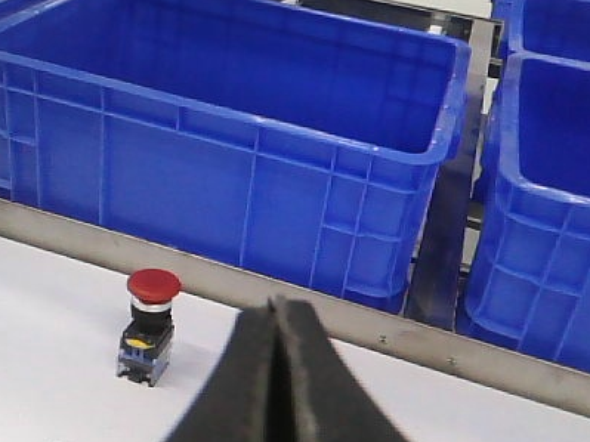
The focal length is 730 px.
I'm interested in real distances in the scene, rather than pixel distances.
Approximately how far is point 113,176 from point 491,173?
32.5 cm

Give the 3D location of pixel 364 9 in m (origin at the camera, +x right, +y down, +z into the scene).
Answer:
(0.141, -0.426, 1.449)

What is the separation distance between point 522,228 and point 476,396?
143mm

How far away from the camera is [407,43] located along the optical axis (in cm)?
81.5

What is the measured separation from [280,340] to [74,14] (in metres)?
0.745

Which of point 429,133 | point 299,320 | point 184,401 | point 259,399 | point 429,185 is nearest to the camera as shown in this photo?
point 259,399

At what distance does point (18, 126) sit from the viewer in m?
0.638

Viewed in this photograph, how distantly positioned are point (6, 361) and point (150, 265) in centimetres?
16.3

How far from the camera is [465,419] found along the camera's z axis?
57.5 centimetres

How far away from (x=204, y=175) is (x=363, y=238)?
14.3cm

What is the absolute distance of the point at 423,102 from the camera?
0.841 meters

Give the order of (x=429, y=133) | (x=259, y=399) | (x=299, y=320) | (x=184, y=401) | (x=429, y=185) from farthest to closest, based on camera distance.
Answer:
1. (x=429, y=133)
2. (x=429, y=185)
3. (x=184, y=401)
4. (x=299, y=320)
5. (x=259, y=399)

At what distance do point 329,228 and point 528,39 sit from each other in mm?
633

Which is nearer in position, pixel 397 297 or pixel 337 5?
pixel 397 297

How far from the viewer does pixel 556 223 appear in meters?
0.550

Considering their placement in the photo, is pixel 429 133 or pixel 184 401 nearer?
pixel 184 401

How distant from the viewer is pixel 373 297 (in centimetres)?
63.2

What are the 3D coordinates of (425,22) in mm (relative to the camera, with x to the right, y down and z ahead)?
(260, -395, 1441)

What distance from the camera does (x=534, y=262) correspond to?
1.883 feet

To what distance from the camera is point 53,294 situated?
618 mm

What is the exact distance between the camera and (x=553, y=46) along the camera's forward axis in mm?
1074

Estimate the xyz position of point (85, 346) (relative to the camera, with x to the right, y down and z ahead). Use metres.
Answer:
(-0.162, 0.096, 0.565)

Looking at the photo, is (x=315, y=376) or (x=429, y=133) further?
(x=429, y=133)
